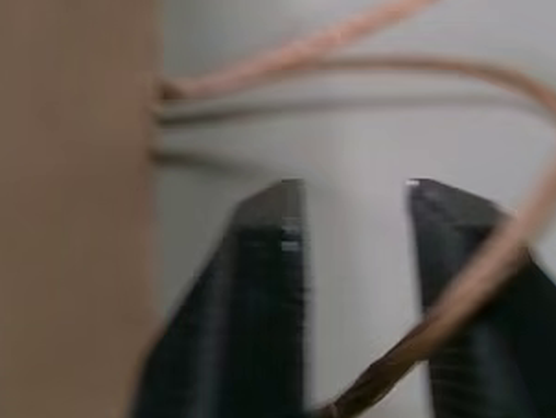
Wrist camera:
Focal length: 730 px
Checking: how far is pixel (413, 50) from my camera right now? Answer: Maybe 165 mm.
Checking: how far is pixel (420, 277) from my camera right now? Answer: Maybe 85 mm.
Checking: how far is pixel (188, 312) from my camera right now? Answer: Maybe 73 mm.
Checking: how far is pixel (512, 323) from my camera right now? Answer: Maybe 68 mm.
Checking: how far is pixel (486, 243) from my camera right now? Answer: Maybe 75 mm.
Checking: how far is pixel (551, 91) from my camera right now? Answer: Maybe 153 mm.
